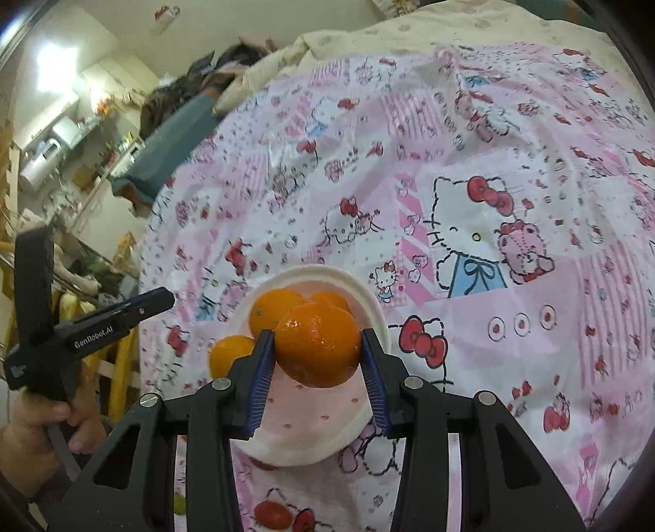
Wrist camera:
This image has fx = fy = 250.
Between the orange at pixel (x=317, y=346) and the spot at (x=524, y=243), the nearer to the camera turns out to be the orange at pixel (x=317, y=346).
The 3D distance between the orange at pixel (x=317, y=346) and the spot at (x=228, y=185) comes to 16 inches.
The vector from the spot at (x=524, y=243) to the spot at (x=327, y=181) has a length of 10 inches.
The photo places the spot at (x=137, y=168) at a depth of 15 inches.
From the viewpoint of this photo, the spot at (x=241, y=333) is 11 inches away.
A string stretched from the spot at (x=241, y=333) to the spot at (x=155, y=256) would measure 12 inches.
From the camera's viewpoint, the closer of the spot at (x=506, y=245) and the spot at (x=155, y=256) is the spot at (x=506, y=245).
